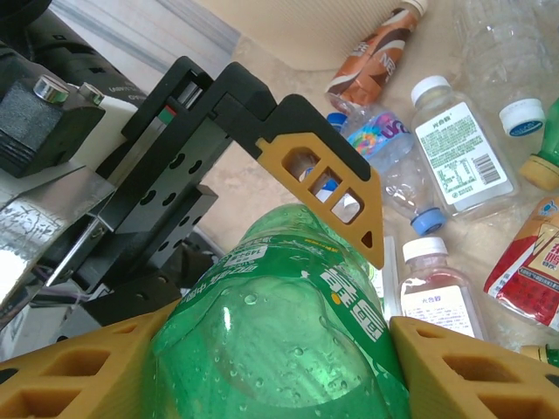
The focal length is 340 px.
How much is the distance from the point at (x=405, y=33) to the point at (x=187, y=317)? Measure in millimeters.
458 mm
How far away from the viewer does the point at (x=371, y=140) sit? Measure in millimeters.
383 mm
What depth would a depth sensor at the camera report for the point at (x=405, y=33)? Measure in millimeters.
423 mm
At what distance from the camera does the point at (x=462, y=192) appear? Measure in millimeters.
315 mm
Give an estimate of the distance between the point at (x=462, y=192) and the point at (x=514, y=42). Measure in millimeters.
146 mm
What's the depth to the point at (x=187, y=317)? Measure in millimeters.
76 mm
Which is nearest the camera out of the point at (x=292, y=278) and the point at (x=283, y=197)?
The point at (x=292, y=278)
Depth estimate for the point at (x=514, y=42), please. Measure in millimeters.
314 mm
